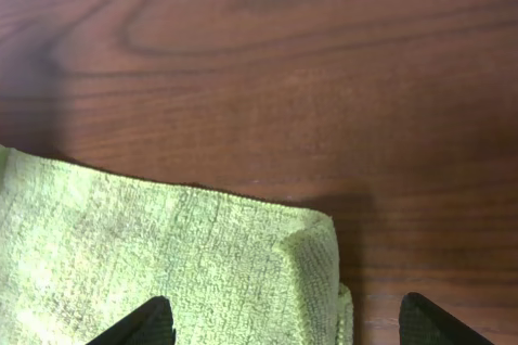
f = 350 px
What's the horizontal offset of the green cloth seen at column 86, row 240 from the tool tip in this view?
4.8 inches left
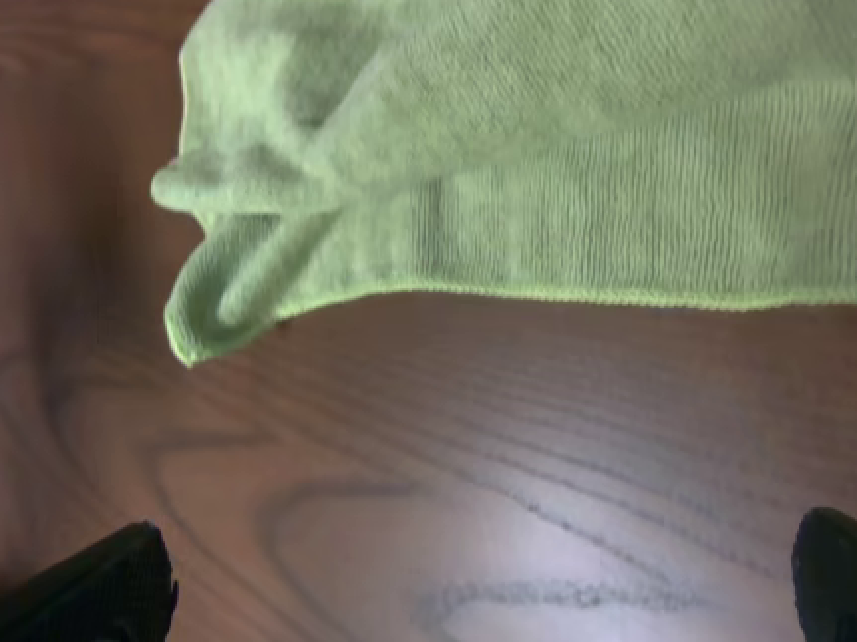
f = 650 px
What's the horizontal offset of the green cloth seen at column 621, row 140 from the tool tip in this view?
1.8 inches right
